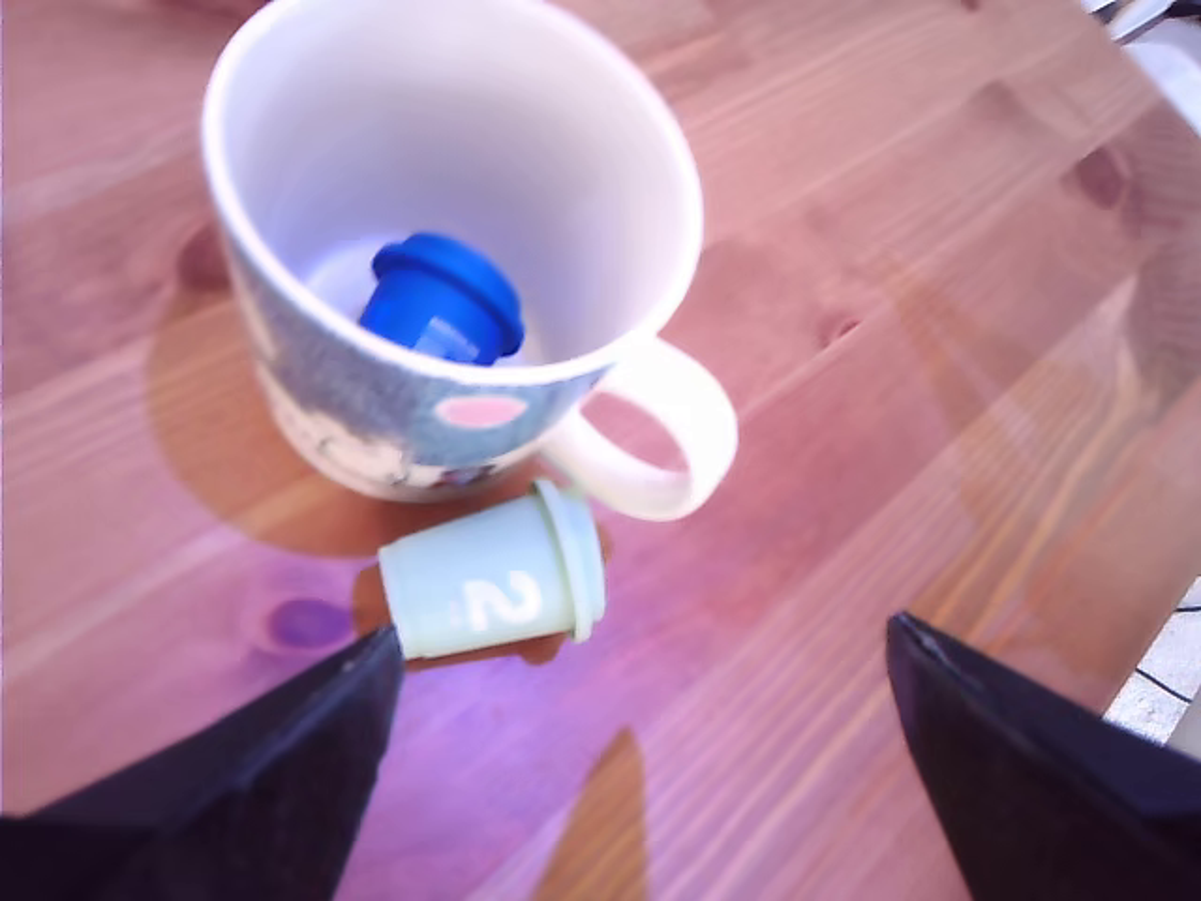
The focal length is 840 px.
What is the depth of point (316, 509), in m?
0.191
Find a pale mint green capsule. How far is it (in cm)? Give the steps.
Location: (498, 590)
Edge pixels: (385, 590), (600, 552)
Span in the image = sqrt((600 - 385)^2 + (590 - 552)^2) = 218 px
Real span: about 4.4 cm
Depth = focal length * real span / span in the image = 840 * 4.4 / 218 = 17.0 cm
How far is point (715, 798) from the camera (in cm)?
19.8
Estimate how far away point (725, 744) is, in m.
0.203
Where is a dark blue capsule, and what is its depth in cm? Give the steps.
Location: (441, 303)
Edge pixels: (373, 275), (523, 325)
Span in the image = sqrt((523 - 373)^2 + (325 - 275)^2) = 158 px
Real span: about 3.5 cm
Depth = focal length * real span / span in the image = 840 * 3.5 / 158 = 18.6 cm
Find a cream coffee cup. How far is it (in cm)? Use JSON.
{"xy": [477, 151], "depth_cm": 18.6}
